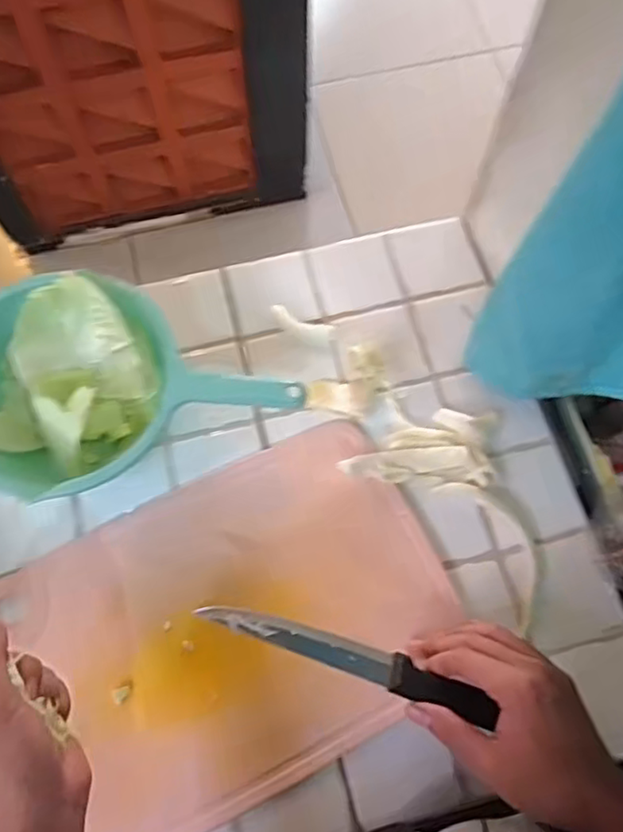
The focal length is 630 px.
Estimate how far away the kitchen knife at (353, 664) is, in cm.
43.0
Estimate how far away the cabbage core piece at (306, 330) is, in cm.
58.4
